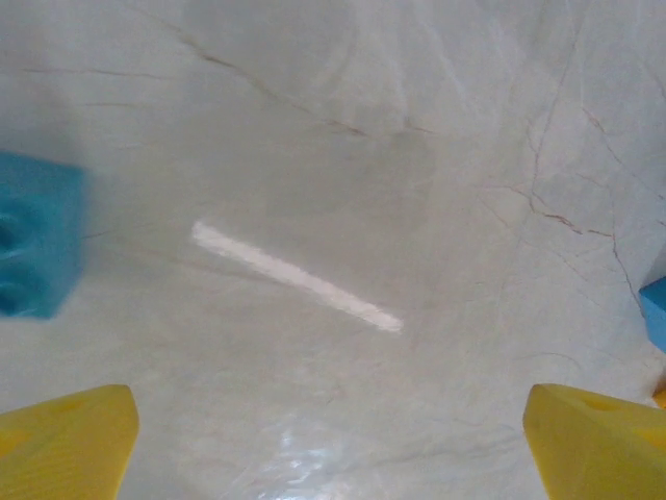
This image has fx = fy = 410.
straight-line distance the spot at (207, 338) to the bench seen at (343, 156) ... 7 centimetres.
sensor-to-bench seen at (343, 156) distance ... 11 centimetres.
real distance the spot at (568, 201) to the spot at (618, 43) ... 4 centimetres.
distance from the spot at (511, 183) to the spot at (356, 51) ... 6 centimetres.
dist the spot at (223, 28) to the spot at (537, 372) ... 16 centimetres.
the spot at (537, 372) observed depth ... 16 centimetres.
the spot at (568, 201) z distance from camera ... 12 centimetres.
